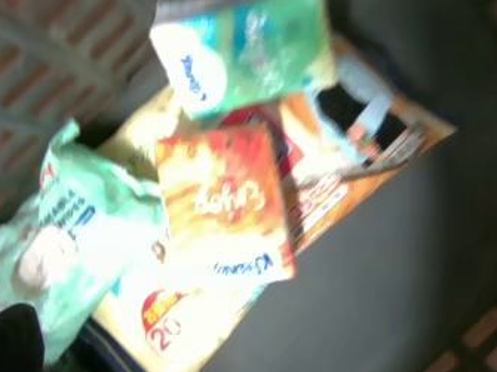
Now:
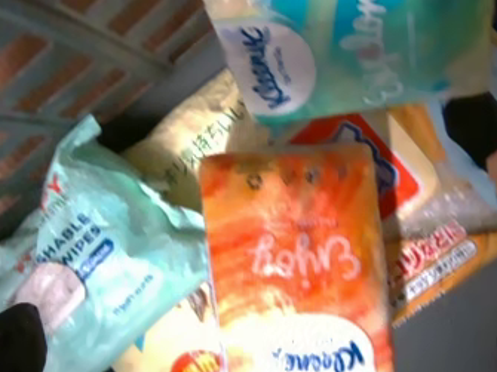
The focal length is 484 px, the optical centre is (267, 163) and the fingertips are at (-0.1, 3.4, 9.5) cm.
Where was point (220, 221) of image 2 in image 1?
[171, 180]
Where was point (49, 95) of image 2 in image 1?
[44, 107]
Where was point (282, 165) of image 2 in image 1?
[209, 139]
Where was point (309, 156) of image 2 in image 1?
[227, 132]
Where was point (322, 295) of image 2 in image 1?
[241, 222]
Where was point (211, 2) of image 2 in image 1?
[154, 36]
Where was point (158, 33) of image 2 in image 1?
[118, 59]
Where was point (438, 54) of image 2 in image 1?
[298, 61]
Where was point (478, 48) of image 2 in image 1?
[323, 56]
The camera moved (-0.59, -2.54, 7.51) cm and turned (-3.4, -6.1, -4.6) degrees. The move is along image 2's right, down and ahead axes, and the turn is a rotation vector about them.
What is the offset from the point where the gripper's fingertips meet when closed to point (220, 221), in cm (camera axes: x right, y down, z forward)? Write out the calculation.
In image 1: (171, 180)
Lens distortion: small
Corrected for the turn = (171, 180) rotated by (3.4, 6.1, 4.6) degrees = (224, 146)
Disparity in y = 146 − 221 = -75 px
Pixels from centre = 146 − 163 = -17 px
Depth = (focal length × move down − pixels from centre × move ahead) / disparity = (484 × (-2.54) − (-17) × 7.51) / (-75) = (-1229.36 − (-127.67)) / (-75) = -1101.69 / (-75) = 14.7 cm
Right of the camera = (x − centre x) × depth / focal length = (220 − 267) × 14.7 / 484 = -1.4 cm
Down from the camera = (y − centre y) × depth / focal length = (221 − 163) × 14.7 / 484 = 1.8 cm
From the fingertips = (right, down, depth) − fingertips = (-1.4, 1.8, 14.7) − (-0.1, 3.4, 9.5) = (-1.3, -1.6, 5.2) cm
Between the fingers? no
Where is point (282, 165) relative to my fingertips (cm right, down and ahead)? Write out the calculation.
In image 1: (209, 139)
Lens distortion: small
Corrected for the turn = (209, 139) rotated by (3.4, 6.1, 4.6) degrees = (264, 108)
Disparity in y = 108 − 165 = -57 px
Pixels from centre = 108 − 163 = -55 px
Depth = (focal length × move down − pixels from centre × move ahead) / disparity = (484 × (-2.54) − (-55) × 7.51) / (-57) = (-1229.36 − (-413.05)) / (-57) = -816.31 / (-57) = 14.3 cm
Right of the camera = (x − centre x) × depth / focal length = (282 − 267) × 14.3 / 484 = 0.4 cm
Down from the camera = (y − centre y) × depth / focal length = (165 − 163) × 14.3 / 484 = 0.1 cm
From the fingertips = (right, down, depth) − fingertips = (0.4, 0.1, 14.3) − (-0.1, 3.4, 9.5) = (0.5, -3.3, 4.8) cm
Between the fingers? no
